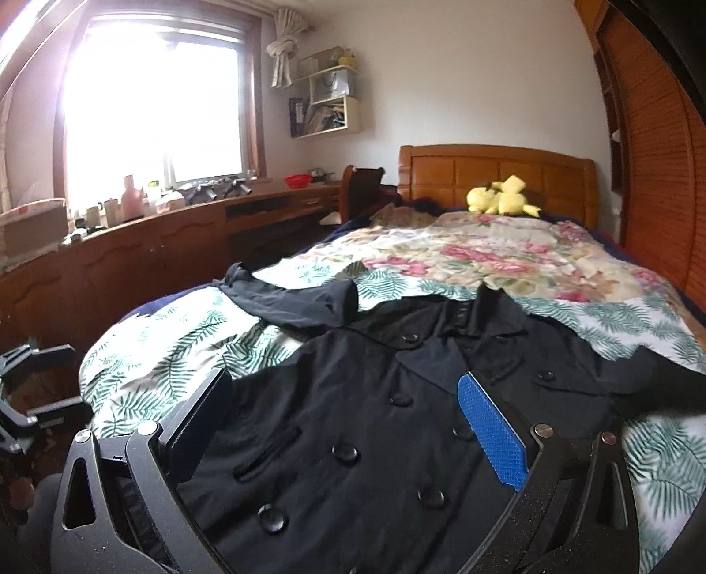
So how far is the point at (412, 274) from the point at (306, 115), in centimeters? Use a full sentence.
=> The direct distance between the point at (412, 274) and the point at (306, 115) works out to 192 centimeters.
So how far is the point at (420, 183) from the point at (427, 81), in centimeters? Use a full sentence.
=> The direct distance between the point at (420, 183) and the point at (427, 81) works out to 85 centimeters.
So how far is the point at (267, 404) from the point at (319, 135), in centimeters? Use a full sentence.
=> The direct distance between the point at (267, 404) and the point at (319, 135) works out to 228 centimeters.
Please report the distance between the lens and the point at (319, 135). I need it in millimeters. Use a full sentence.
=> The z-distance from the camera to the point at (319, 135) is 2017 millimeters.
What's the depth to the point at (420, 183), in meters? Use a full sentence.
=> The point at (420, 183) lies at roughly 1.77 meters from the camera.
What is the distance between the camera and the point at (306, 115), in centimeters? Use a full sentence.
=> Measured from the camera, the point at (306, 115) is 190 centimeters away.
